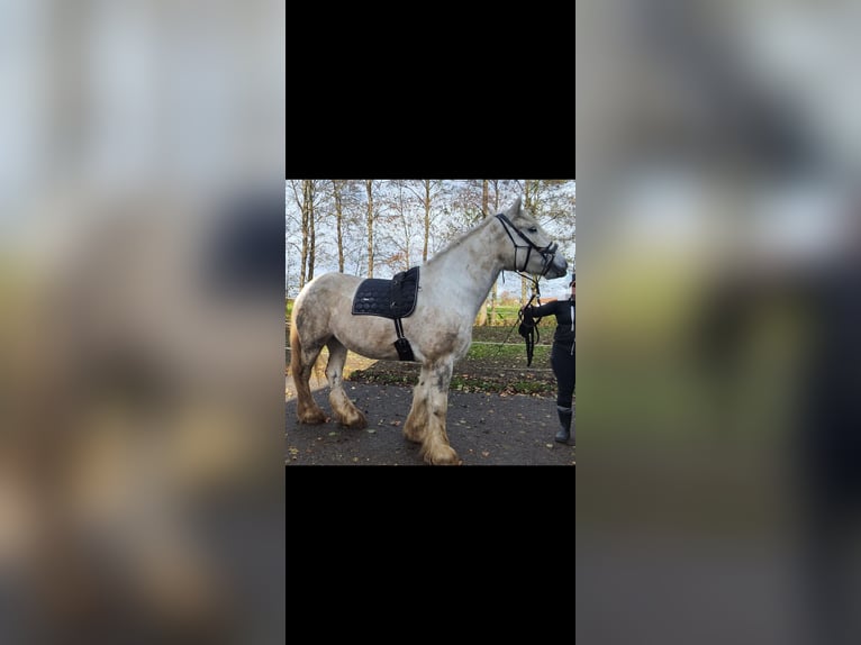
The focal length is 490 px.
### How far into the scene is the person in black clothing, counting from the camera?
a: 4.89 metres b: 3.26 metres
a

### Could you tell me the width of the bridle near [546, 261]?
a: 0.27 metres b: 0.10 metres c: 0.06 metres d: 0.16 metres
a

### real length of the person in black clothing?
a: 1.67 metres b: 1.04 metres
a

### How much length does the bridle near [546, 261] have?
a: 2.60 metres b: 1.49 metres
b

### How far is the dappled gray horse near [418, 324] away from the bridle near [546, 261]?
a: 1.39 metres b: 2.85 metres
a

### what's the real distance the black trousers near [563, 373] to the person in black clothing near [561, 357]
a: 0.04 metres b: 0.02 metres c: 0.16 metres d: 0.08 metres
c

